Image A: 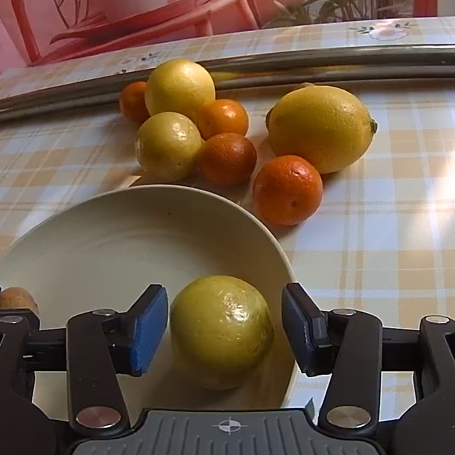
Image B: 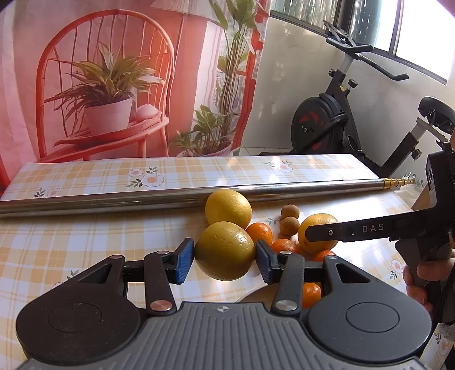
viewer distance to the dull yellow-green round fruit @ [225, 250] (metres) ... 0.134
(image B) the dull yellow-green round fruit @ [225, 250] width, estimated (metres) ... 0.040
